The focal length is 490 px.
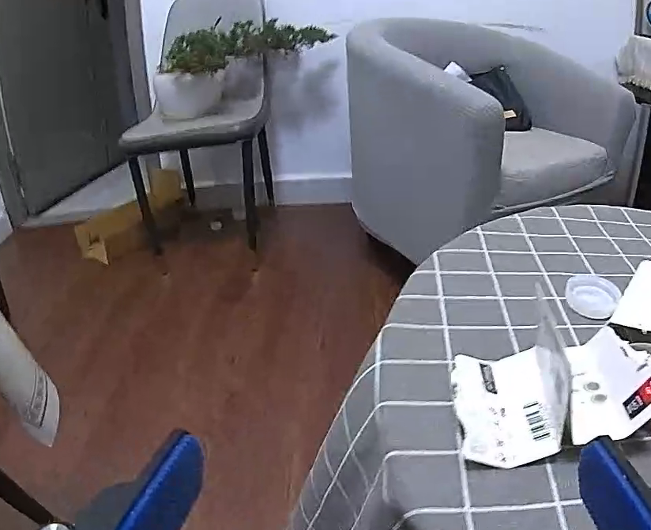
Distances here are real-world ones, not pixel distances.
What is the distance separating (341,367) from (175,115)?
870mm

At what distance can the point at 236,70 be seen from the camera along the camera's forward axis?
1450mm

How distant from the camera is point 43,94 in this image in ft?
6.57

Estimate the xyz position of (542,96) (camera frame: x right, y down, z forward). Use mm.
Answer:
(634, -518, 1293)

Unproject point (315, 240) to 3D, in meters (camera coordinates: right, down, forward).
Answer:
(-0.032, -0.080, 1.554)

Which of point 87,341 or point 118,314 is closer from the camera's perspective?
point 87,341

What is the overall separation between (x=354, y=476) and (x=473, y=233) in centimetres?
22.6

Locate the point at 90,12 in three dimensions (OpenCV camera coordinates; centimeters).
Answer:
(-129.6, -135.7, 213.4)

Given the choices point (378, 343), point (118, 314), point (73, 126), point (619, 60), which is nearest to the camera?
point (378, 343)

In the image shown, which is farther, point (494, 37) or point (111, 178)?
point (111, 178)

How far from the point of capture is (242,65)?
144.5 cm

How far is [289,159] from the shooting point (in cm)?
175.5

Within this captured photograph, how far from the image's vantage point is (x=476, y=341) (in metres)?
0.28

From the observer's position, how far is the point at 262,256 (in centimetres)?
148.4

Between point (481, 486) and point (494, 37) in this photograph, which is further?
point (494, 37)

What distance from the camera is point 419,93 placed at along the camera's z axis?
94.9 centimetres

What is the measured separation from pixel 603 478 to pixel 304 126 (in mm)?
1696

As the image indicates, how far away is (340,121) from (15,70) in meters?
1.59

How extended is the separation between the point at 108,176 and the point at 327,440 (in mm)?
2513

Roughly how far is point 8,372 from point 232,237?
117.8cm

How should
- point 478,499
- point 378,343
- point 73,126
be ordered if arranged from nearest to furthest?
point 478,499 → point 378,343 → point 73,126

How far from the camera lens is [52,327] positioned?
1250 mm

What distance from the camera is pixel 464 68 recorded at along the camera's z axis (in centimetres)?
137.8
